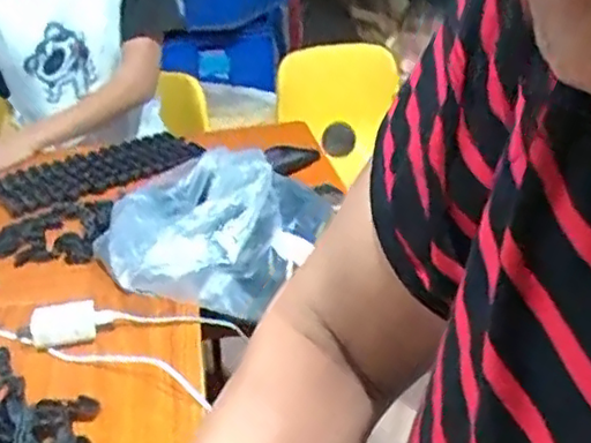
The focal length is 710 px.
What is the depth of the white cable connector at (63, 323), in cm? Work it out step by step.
Edge pixels: (29, 330), (96, 320)
Physical span ≈ 6.0 cm
Apparent span = sqrt((96 - 29)^2 + (330 - 320)^2) = 68 px
Distance from the camera = focal length * physical span / apparent span = 710 * 6.0 / 68 = 62.6 cm
